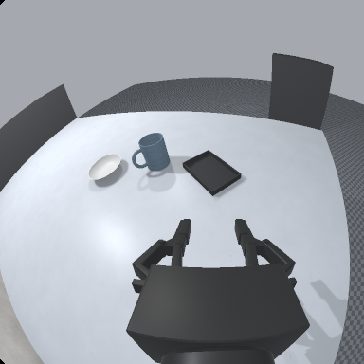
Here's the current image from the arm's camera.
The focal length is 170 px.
Distance from camera: which is greater, the bowl @ (104, 167) or the tray @ (211, 171)? Reply in plain English.
That's the bowl.
The spot at pixel (342, 179) and the bowl @ (104, 167): distance, in cm? Reply in plain English.
It comes to 173.2 centimeters.
the camera and the spot at pixel (290, 218) less than 40 centimeters apart?
Yes
Between the mug @ (153, 153) and the tray @ (211, 171), what's the distance, in cm? Reply in plain English.
Somewhere around 16.3 centimeters.
i need the depth for the mug @ (153, 153)
(in cm) Reply in plain English.
Around 43.7 centimeters.
